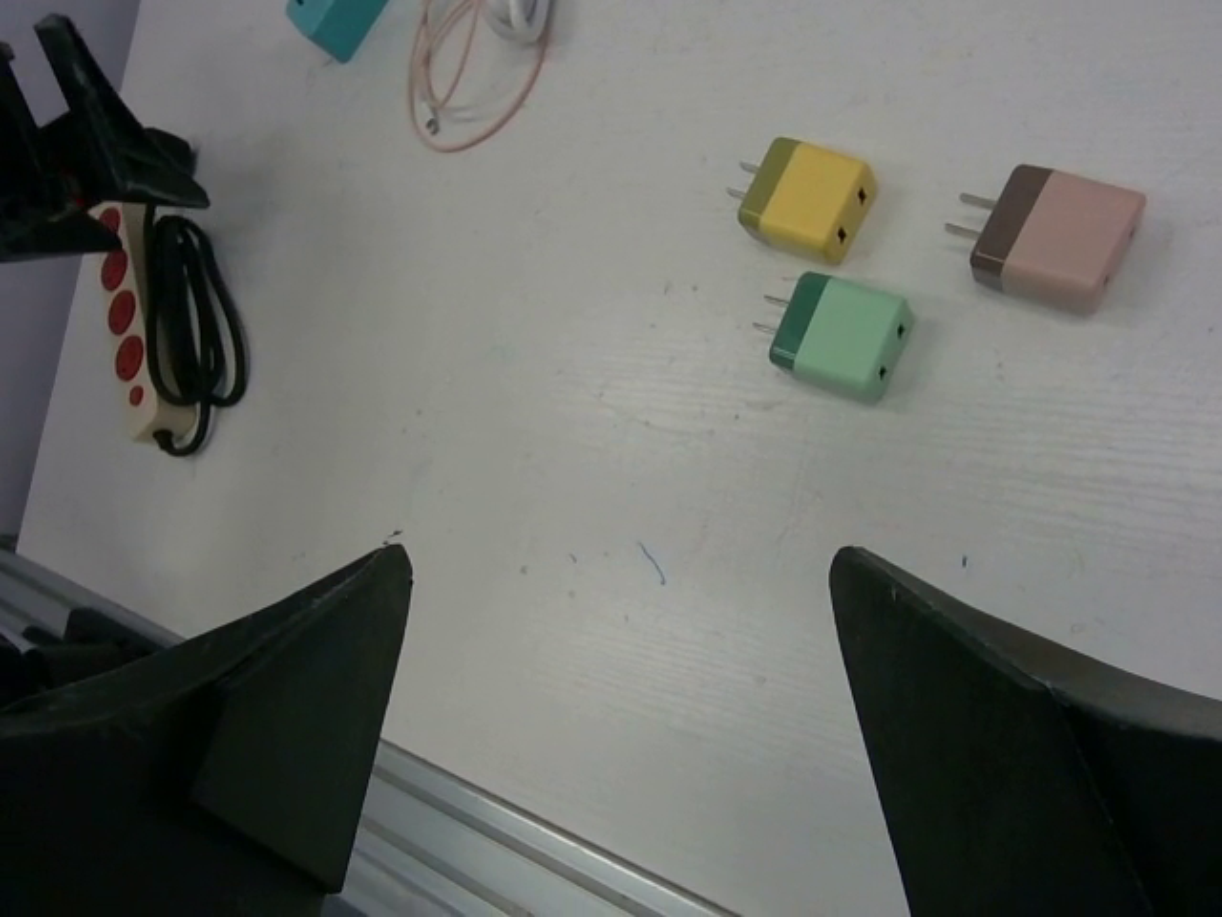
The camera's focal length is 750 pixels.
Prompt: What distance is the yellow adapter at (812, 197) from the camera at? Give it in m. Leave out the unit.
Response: 0.309

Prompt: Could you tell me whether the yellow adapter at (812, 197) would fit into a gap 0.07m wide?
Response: Yes.

